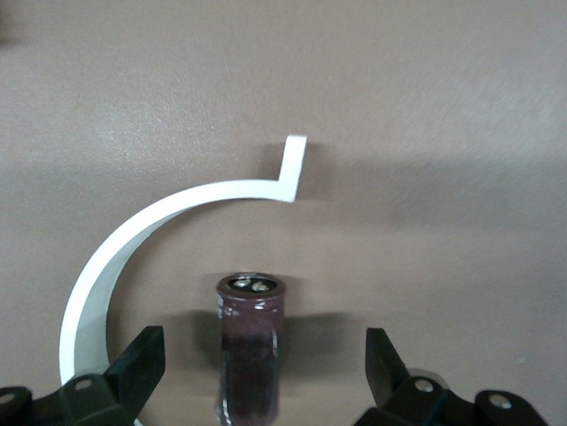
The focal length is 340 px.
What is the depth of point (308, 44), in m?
0.14
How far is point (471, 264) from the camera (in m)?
0.16
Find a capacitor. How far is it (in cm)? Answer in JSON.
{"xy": [250, 347], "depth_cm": 13.7}
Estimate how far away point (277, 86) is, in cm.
14.7
